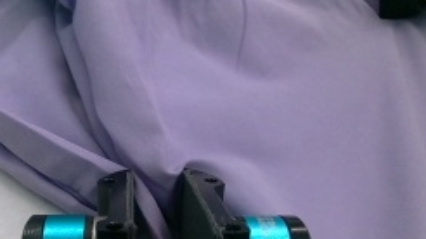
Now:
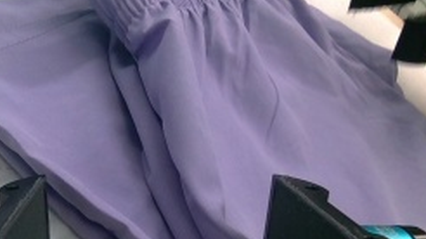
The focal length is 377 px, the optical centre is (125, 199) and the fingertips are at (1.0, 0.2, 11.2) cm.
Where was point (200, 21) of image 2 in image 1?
out of view
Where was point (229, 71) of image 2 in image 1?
[187, 5]
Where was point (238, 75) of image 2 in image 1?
[197, 7]
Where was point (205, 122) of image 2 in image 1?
[137, 71]
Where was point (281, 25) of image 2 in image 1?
out of view
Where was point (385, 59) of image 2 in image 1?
out of view
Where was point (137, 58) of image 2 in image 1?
[72, 13]
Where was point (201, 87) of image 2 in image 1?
[142, 32]
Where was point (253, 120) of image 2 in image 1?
[221, 53]
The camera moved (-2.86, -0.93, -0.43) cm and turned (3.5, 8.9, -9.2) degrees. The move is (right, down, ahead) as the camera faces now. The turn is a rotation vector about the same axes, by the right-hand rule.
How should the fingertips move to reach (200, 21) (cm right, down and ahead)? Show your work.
Match in image 1: out of view, so can't triangulate
Depth by eye ≈ 15.1 cm
Right of the camera = (x − centre x) × depth ÷ focal length = (200 − 125) × 15.1 ÷ 377 = 3.0 cm
Down from the camera = (y − centre y) × depth ÷ focal length = (21 − 199) × 15.1 ÷ 377 = -7.1 cm
From the fingertips = (right, down, depth) − fingertips = (3.0, -7.1, 15.1) − (1.0, 0.2, 11.2) = (2.0, -7.3, 3.9) cm
Would the fingertips close on that exact spot? no
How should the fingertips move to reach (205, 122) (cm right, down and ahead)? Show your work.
Match in image 1: (137, 71)
Lens distortion: small
Corrected for the turn = (137, 71) rotated by (-3.5, -8.9, 9.2) degrees = (97, 95)
Shift in x = 97 − 205 = -108 px
Pixels from centre = 97 − 125 = -28 px
Depth = (focal length × move right − pixels from centre × move ahead) ÷ shift = (377 × (-2.86) − (-28) × (-0.43)) ÷ (-108) = (-1078.22 − 12.04) ÷ (-108) = -1090.26 ÷ (-108) = 10.1 cm
Right of the camera = (x − centre x) × depth ÷ focal length = (205 − 125) × 10.1 ÷ 377 = 2.1 cm
Down from the camera = (y − centre y) × depth ÷ focal length = (122 − 199) × 10.1 ÷ 377 = -2.1 cm
From the fingertips = (right, down, depth) − fingertips = (2.1, -2.1, 10.1) − (1.0, 0.2, 11.2) = (1.1, -2.3, -1.1) cm
Would the fingertips close on that exact spot? no
